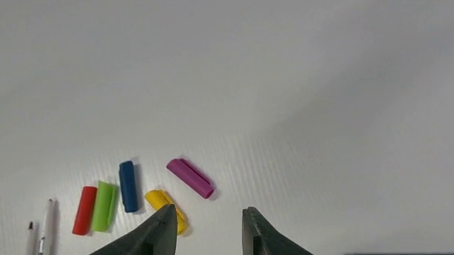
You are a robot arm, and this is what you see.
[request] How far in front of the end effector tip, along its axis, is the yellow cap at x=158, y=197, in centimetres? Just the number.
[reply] 6.6
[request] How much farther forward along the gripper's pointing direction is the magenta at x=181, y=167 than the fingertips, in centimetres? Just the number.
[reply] 8.4
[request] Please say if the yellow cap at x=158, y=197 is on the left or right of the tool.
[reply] left
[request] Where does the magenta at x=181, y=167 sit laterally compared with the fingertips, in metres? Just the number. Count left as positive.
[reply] 0.029
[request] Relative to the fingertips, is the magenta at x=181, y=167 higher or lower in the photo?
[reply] higher
